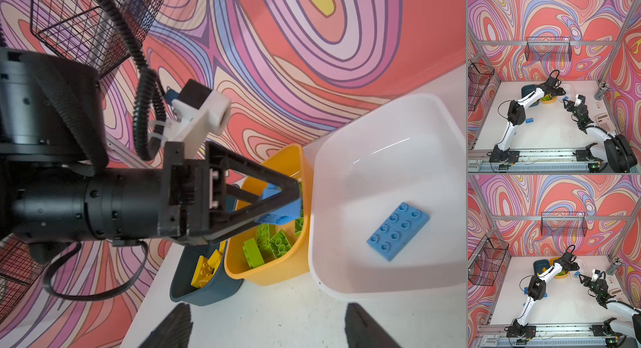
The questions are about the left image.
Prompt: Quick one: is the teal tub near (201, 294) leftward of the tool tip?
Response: Yes

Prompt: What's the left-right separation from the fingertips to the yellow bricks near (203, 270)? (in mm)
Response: Left by 127 mm

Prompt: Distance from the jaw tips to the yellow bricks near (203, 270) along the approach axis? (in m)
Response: 0.290 m

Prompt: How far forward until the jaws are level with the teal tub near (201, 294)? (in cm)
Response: 19.0 cm

